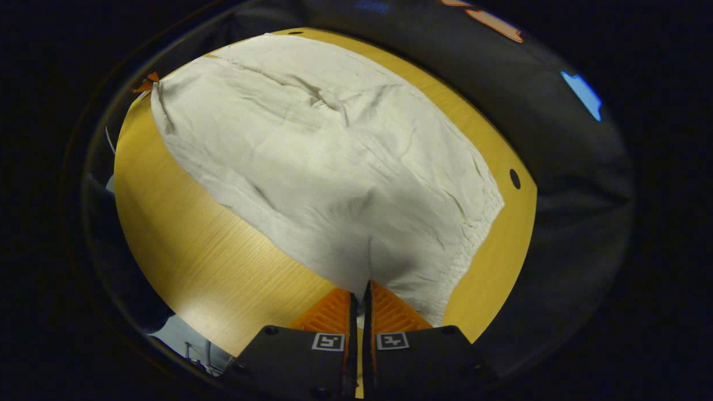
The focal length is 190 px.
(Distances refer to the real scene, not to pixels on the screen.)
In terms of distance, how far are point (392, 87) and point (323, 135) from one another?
187 millimetres

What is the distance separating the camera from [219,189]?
149 mm

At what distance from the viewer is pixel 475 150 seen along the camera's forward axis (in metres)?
0.277

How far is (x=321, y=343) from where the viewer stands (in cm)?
5.4

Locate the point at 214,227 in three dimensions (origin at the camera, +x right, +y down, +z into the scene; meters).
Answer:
(-0.137, 0.028, 0.137)

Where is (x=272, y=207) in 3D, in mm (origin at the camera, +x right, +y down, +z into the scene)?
(-79, 7, 159)

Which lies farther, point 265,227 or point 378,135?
point 378,135

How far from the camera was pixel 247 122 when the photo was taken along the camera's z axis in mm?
176

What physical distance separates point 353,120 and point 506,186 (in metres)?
0.361

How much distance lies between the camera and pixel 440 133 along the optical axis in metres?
0.262

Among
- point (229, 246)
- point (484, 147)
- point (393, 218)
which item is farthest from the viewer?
point (484, 147)

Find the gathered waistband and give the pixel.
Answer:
[479,225]

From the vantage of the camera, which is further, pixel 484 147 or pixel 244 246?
pixel 484 147

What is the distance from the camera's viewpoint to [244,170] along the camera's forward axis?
162mm

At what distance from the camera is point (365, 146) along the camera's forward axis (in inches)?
7.93

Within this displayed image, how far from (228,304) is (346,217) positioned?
0.161 metres

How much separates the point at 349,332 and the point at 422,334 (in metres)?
0.036

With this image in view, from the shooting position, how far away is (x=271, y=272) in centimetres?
14.1
